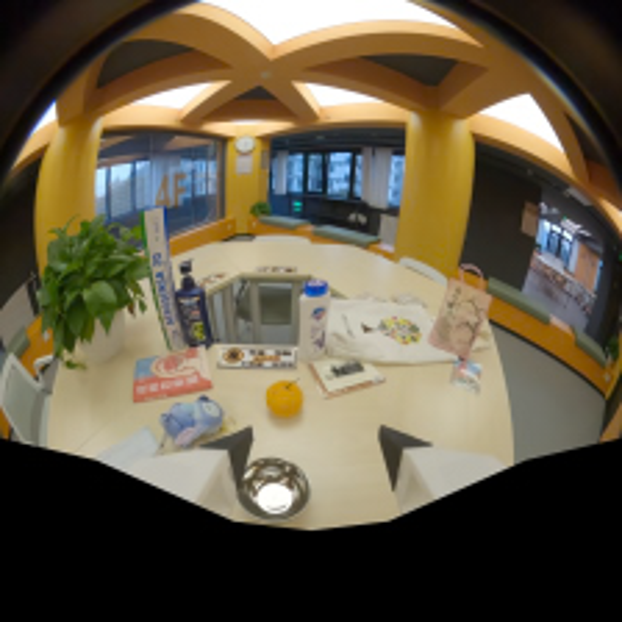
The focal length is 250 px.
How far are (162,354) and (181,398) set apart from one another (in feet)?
0.629

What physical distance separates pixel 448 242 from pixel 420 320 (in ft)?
7.372

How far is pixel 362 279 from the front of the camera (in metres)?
1.117

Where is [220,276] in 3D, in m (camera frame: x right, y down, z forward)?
(-0.424, -0.171, 1.077)

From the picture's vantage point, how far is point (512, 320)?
2.254 metres

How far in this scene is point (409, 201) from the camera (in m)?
2.554

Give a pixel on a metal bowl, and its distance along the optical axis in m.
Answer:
(273, 487), 0.280 m

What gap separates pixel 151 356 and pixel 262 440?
0.385m

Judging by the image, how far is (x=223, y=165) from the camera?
13.811 feet

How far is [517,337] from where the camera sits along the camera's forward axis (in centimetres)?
224.5

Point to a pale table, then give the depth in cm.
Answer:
(417, 404), 48.9 cm

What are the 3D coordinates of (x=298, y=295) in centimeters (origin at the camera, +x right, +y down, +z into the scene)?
(-6.4, -8.6, 122.3)

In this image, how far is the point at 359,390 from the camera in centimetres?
52.9

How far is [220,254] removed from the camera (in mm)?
1376

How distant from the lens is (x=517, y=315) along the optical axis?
2183 mm

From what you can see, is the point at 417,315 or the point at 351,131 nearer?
the point at 417,315

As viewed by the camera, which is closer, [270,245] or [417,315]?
[417,315]

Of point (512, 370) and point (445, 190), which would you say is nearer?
point (512, 370)

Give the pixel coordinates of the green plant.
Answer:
[90,284]

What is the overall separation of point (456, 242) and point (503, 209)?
181.7 cm
